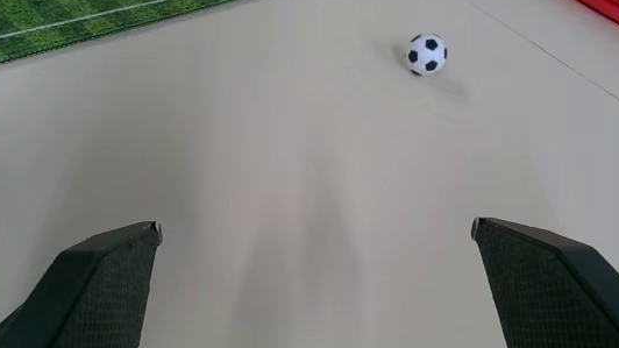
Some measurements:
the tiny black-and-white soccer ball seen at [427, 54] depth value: 10 in
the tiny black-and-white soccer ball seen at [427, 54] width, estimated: 1 in
